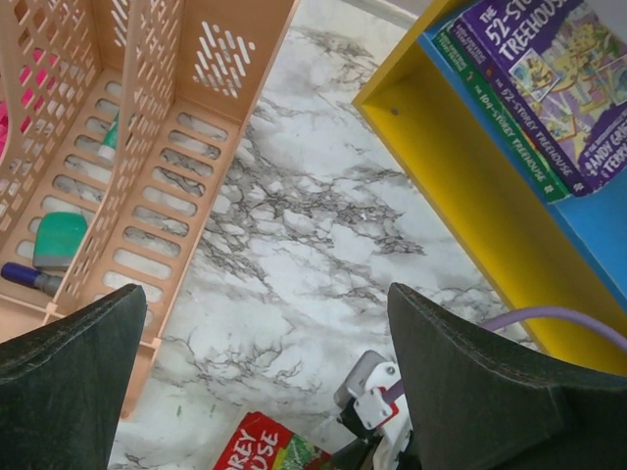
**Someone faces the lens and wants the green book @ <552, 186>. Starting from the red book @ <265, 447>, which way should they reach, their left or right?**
left

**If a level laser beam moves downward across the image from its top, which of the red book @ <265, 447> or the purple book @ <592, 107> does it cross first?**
the purple book

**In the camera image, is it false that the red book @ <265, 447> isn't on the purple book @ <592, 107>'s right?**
no

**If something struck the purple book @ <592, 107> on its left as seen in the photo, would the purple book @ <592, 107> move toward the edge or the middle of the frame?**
the edge

